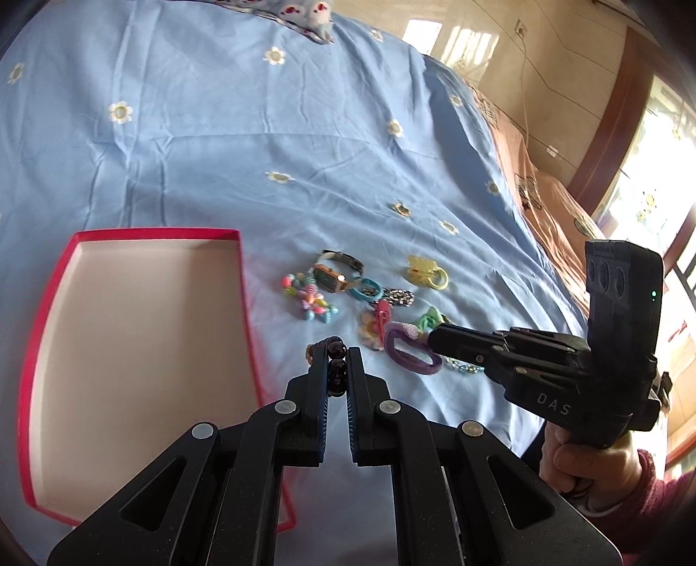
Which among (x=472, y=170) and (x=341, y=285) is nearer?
(x=341, y=285)

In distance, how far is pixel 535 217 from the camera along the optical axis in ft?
2.84

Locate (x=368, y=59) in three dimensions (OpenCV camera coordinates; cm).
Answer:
(5.9, -54.8, 49.2)

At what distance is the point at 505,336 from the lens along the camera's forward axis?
0.17 m

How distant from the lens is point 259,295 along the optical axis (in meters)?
0.26

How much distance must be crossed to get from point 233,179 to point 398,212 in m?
0.29

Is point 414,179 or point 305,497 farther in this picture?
point 414,179

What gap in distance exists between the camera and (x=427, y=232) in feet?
1.41

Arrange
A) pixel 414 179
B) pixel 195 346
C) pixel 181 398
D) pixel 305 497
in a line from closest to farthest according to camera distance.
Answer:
pixel 305 497
pixel 181 398
pixel 195 346
pixel 414 179

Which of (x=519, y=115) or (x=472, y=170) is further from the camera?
(x=519, y=115)

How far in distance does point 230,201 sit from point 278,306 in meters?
0.18

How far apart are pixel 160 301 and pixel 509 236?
0.76 m

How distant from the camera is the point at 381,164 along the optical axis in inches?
21.72

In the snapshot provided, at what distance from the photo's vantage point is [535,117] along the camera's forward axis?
42.60 inches

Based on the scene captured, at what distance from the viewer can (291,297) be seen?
0.27 metres

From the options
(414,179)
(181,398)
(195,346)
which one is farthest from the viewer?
(414,179)

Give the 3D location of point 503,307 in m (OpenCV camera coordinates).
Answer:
(0.250, 0.039, 0.381)

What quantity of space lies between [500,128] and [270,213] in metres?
1.03

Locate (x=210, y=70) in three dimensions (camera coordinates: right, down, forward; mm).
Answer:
(-249, -400, 335)

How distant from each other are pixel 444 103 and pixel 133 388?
3.004 feet

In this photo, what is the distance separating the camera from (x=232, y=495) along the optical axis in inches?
1.65

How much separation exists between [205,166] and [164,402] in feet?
1.22

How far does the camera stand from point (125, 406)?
0.449 feet
